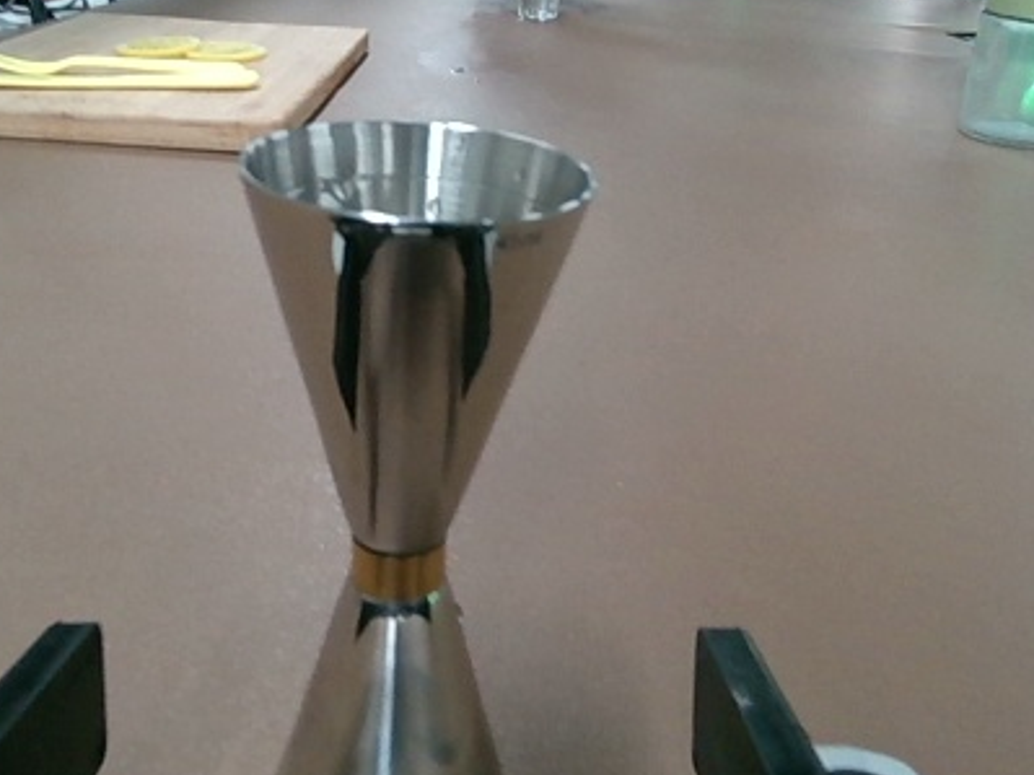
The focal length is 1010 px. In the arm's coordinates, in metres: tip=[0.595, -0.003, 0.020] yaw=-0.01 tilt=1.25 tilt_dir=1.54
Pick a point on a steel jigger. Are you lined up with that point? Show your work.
Steel jigger: at (402, 488)
Going straight down, the gripper lands at: (404, 644)
Gap right in the image ≈ 0.000 m
Gap up in the image ≈ -0.013 m, ignoring height (the point only appears above the landing spot because of the viewpoint)
Image right, in the arm's axes = (cos(yaw), sin(yaw)) = (cos(-0.01), sin(-0.01)) = (1.000, -0.010)
Image up, in the arm's axes = (-sin(yaw), cos(yaw)) = (0.010, 1.000)
Move = gap right × image right + gap up × image up = 0.000 × (1.000, -0.010) + (-0.013) × (0.010, 1.000) = (0.000, -0.013) m
New position = tip + move = (0.595, -0.003) + (0.000, -0.013) = (0.595, -0.016) m
Length of the move = √(0.000² + (-0.013)²) = 0.013 m
Lined up (within 0.02 m)? 0.013 < 0.02, so yes
